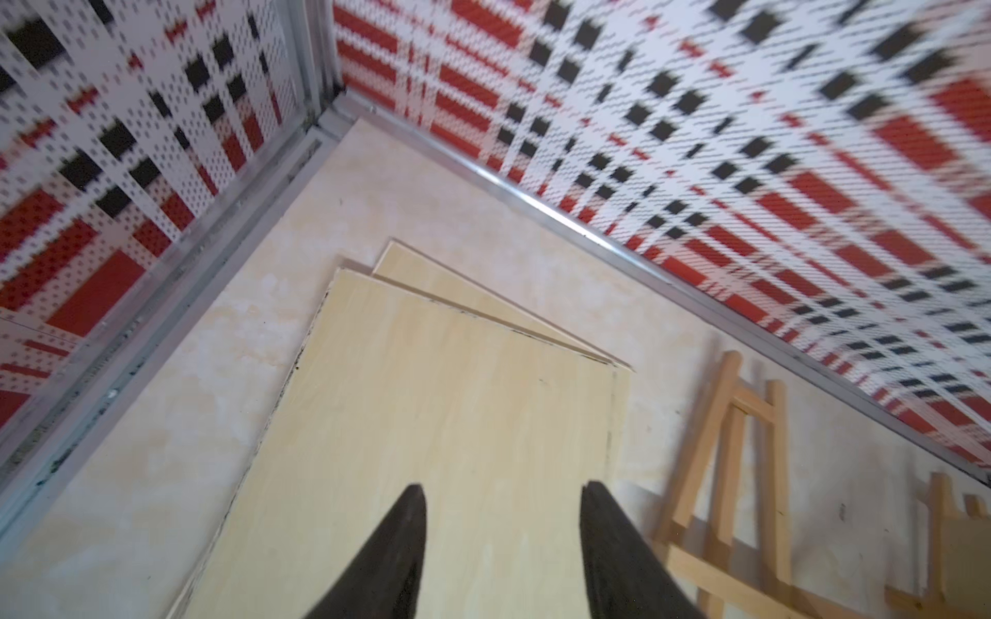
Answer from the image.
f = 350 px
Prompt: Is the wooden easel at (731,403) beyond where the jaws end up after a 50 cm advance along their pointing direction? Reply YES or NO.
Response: NO

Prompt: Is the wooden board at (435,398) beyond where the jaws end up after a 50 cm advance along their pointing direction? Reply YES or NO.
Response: NO

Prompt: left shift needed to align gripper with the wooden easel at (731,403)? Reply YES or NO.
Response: NO

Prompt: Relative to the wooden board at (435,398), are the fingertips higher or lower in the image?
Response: Lower

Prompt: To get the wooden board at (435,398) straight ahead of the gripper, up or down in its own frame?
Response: Down

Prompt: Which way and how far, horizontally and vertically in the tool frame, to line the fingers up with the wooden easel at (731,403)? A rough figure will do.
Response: Right by 0.28 m; down by 0.20 m

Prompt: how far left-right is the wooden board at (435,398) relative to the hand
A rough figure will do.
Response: Left by 0.06 m

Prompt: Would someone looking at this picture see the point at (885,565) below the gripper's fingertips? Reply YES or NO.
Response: YES

